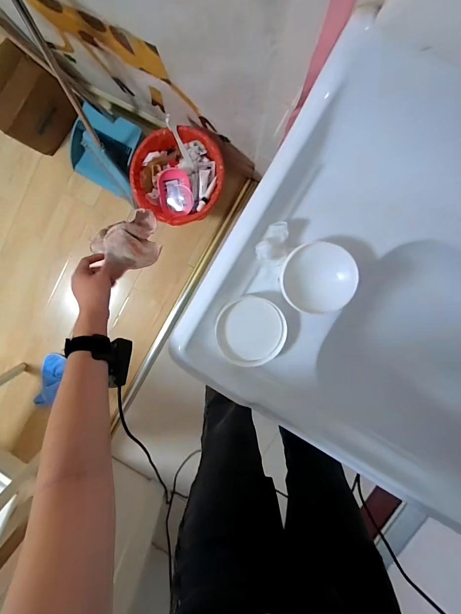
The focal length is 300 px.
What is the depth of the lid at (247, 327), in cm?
45.3
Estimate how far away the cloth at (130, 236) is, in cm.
55.3
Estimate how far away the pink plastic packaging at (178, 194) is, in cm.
101.5
